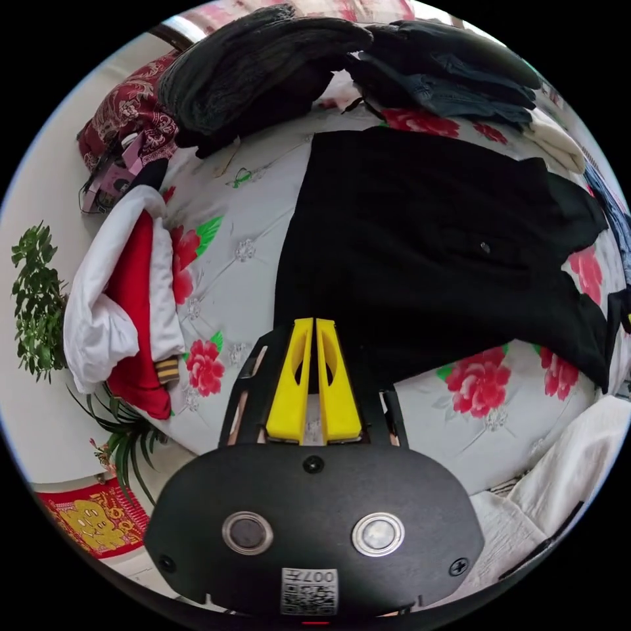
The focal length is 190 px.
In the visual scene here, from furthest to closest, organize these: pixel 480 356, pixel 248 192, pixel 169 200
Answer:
1. pixel 169 200
2. pixel 248 192
3. pixel 480 356

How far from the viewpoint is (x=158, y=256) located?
193 millimetres

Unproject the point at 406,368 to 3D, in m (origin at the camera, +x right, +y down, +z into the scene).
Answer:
(0.076, 0.040, 0.143)

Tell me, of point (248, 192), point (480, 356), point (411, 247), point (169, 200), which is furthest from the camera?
point (169, 200)

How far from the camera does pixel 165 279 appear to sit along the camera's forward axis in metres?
0.200

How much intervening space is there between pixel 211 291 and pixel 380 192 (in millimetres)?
219

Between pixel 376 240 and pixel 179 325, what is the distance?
262mm

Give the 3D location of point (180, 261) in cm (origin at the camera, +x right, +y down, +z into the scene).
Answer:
(-20.4, -8.7, 22.4)

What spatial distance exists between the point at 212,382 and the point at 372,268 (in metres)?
0.209

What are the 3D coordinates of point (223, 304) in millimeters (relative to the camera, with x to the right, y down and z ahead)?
(-105, -18, 192)

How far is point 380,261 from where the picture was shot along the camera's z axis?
0.513 feet

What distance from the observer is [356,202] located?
0.167m

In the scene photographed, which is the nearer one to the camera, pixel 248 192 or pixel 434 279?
pixel 434 279

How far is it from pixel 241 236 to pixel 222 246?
30 mm

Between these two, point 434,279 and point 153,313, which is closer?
point 434,279

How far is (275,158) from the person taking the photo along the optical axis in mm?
199

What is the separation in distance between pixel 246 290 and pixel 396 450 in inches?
7.28

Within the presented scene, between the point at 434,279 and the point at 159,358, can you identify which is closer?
the point at 434,279

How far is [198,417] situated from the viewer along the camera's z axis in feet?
0.610

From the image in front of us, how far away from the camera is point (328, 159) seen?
178mm

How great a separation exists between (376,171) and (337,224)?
0.086 meters

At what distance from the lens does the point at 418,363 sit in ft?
0.461

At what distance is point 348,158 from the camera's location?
170 millimetres
